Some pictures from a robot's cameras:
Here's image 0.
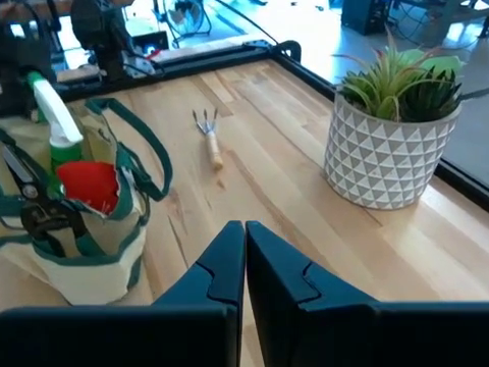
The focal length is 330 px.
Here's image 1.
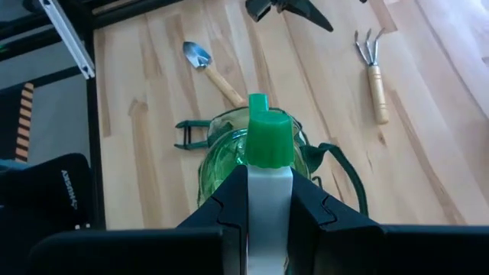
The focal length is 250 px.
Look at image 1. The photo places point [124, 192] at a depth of 0.402 metres.
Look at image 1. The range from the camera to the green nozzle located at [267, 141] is 0.083 metres.
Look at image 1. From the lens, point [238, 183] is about 0.085 metres away.
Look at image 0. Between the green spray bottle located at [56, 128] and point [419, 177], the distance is 0.393 metres.
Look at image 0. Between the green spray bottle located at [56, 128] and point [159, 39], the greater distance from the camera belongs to point [159, 39].
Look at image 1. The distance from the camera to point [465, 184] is 0.329 metres.
